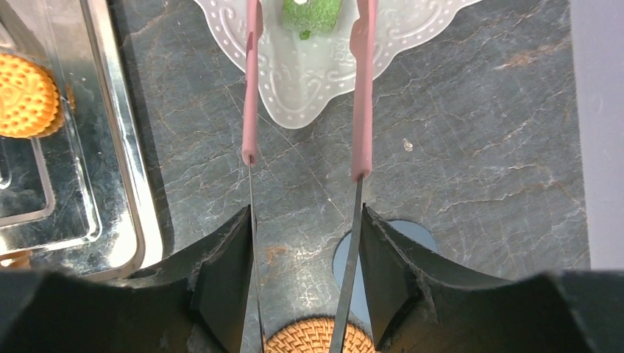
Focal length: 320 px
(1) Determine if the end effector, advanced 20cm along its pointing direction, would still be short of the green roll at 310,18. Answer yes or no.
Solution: no
